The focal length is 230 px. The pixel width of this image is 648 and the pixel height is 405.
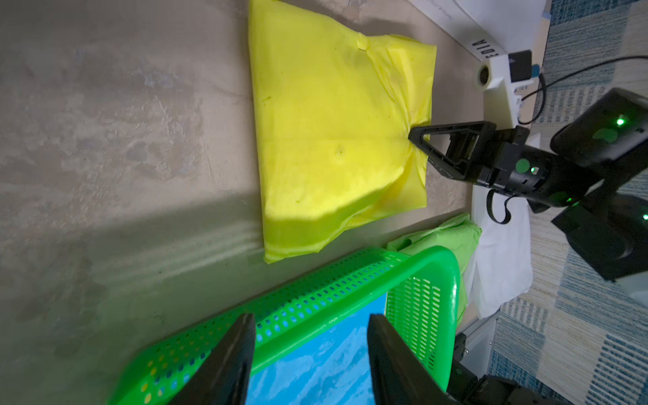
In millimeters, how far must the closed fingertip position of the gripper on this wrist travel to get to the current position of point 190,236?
149

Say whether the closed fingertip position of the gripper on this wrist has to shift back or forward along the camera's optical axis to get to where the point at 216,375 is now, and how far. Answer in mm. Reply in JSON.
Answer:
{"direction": "back", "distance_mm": 32}

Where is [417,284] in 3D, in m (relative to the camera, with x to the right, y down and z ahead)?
(0.129, 0.104, 0.290)

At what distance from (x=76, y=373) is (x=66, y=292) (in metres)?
0.065

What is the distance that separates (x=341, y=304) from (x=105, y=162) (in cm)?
19.5

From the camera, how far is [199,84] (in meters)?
0.176

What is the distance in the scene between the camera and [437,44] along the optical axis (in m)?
0.302

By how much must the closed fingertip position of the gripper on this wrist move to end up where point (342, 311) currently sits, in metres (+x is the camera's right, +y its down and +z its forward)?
(0.018, 0.030, 0.077)

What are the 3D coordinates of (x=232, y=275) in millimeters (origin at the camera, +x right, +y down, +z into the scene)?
(-83, 71, 221)

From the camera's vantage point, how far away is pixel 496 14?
0.968 ft

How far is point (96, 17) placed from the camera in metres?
0.142

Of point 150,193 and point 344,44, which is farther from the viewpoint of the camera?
point 344,44

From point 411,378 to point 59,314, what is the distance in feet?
0.771

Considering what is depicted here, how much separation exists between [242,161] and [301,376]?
0.676 ft

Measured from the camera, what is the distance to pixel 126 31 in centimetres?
15.0

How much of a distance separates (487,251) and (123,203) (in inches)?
22.36

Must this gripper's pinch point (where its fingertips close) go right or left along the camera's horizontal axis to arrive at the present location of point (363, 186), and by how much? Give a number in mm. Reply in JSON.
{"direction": "right", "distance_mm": 52}

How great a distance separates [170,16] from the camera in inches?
6.29

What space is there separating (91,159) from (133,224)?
0.162 feet

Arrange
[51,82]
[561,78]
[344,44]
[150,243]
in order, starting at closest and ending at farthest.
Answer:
[51,82], [150,243], [344,44], [561,78]

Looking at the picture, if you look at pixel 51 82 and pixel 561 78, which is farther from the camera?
pixel 561 78

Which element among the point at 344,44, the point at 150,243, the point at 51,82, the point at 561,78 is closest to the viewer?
the point at 51,82

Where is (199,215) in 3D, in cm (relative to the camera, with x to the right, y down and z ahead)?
(-10.1, 1.4, 19.5)

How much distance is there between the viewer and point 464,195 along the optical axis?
422 millimetres

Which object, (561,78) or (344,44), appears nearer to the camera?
(344,44)

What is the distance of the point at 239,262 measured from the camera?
0.726ft

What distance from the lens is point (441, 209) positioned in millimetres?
389
